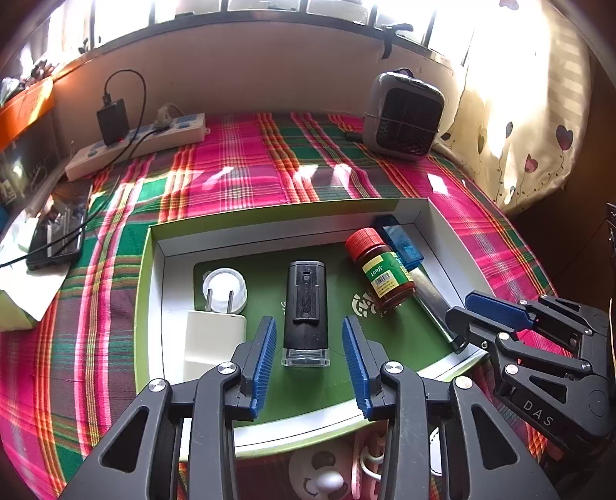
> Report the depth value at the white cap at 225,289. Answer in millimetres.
Roughly 139 mm.
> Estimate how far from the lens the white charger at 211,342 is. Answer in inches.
Roughly 4.4 in.
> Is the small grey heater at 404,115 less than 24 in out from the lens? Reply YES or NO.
YES.
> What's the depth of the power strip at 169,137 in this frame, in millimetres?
Roughly 266 mm.
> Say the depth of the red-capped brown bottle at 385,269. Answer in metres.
Roughly 0.150 m.
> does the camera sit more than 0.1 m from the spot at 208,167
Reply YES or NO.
YES.
